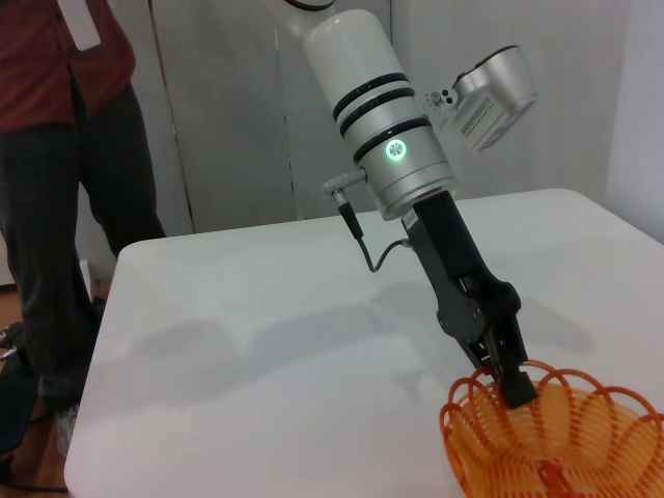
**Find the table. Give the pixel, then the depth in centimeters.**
(259, 342), 56.3cm

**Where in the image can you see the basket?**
(550, 446)

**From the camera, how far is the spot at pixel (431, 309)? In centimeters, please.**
60.8

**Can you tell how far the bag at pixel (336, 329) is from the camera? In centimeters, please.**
Not in the image

